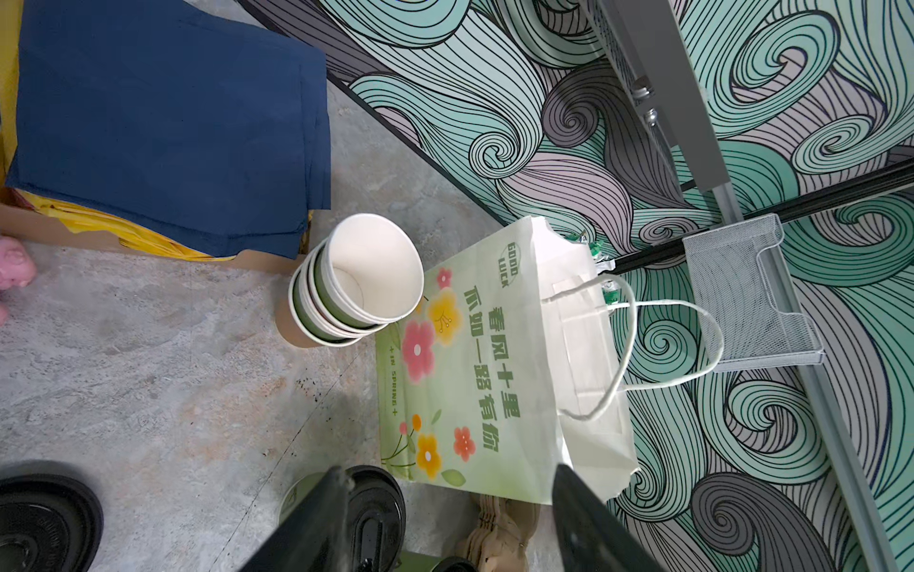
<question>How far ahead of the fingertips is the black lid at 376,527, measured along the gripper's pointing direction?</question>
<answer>0.089 meters in the pointing direction.</answer>
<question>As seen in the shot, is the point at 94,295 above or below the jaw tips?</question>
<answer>In the shot, the point at 94,295 is above the jaw tips.</answer>
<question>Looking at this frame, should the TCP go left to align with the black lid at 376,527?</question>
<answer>Yes</answer>
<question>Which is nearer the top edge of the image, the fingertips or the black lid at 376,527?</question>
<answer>The fingertips are closer to the top edge than the black lid at 376,527.</answer>
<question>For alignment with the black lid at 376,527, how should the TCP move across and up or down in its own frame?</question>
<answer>It's 0.056 meters to the left and 0.180 meters down in the gripper's frame.</answer>
